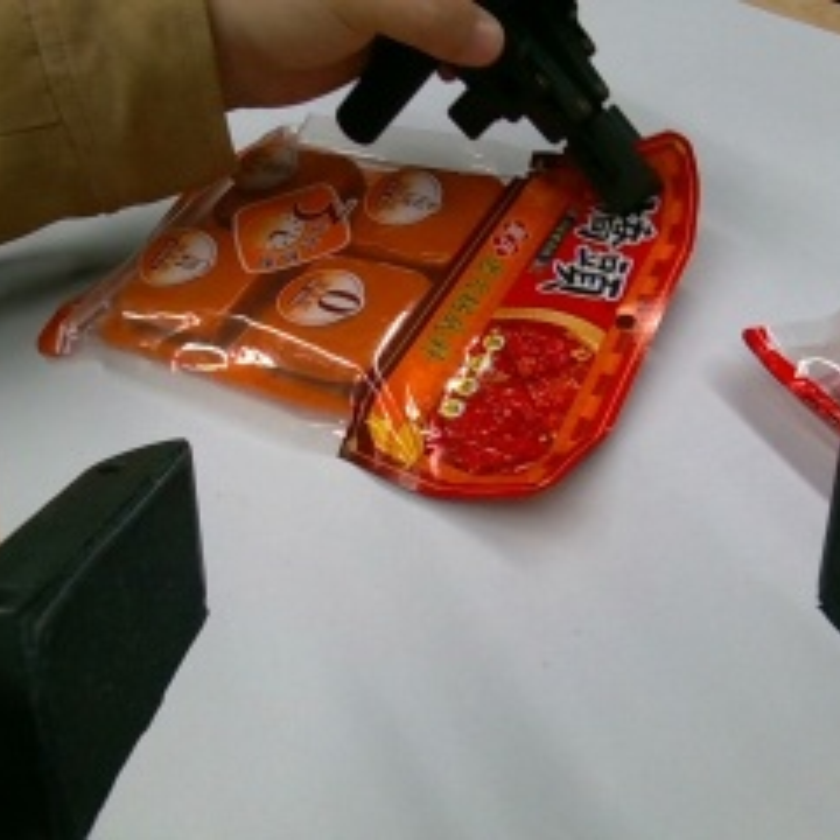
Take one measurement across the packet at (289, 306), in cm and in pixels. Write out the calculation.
Actual span ≈ 25.7 cm
Opposite edges: (76, 300), (660, 318)
Apparent span = √((660 − 76)² + (318 − 300)²) = 584 px
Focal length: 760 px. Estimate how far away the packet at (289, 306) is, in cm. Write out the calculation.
Depth = focal length × actual span ÷ apparent span = 760 × 25.7 ÷ 584 = 33.4 cm
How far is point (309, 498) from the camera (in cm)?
26.7
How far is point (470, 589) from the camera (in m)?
0.234
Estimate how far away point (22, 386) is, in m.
0.329
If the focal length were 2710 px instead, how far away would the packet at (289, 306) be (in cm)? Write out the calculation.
Depth = focal length × actual span ÷ apparent span = 2710 × 25.7 ÷ 584 = 119.3 cm
